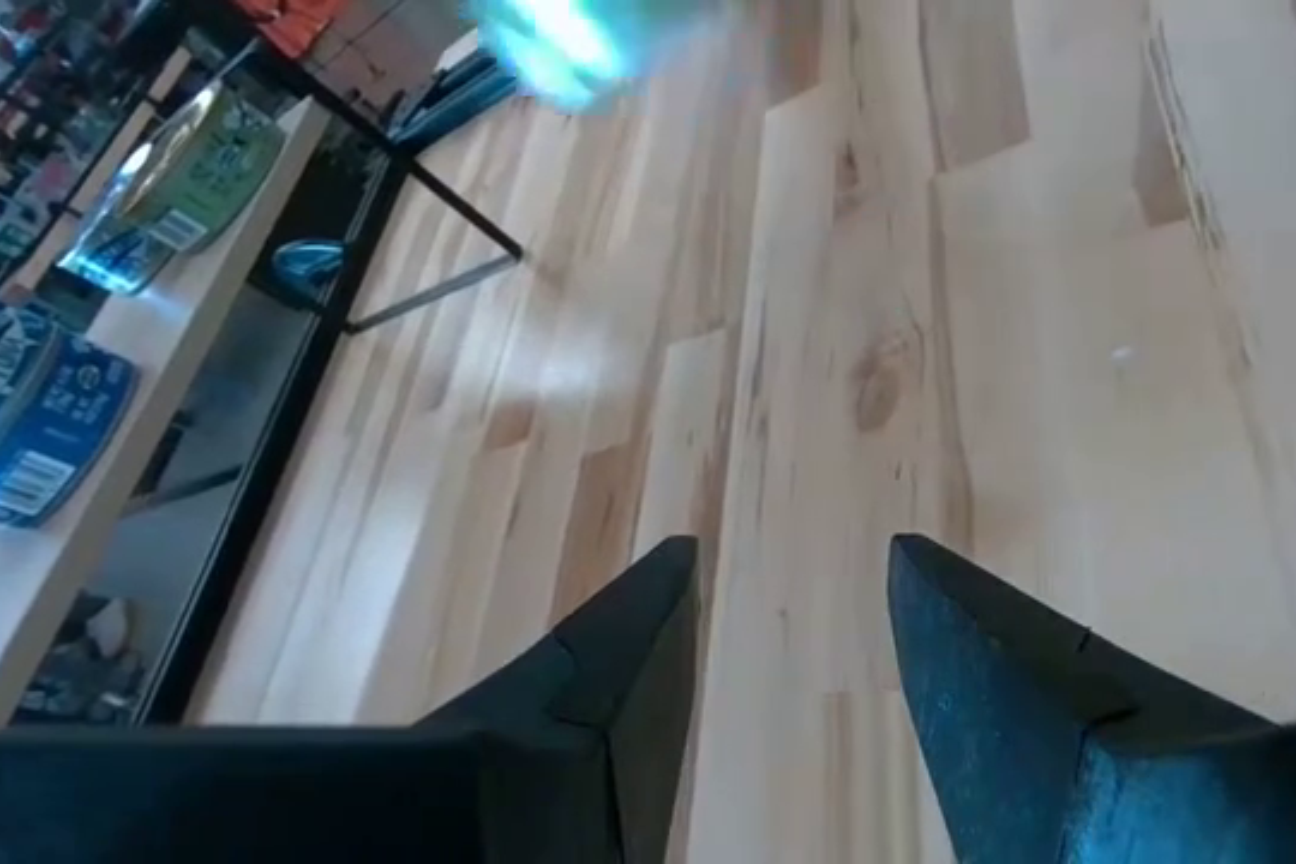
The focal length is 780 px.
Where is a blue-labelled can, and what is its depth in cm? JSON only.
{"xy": [46, 387], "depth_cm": 30.9}
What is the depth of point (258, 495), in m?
0.552
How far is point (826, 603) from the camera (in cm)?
26.0
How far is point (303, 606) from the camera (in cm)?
45.8
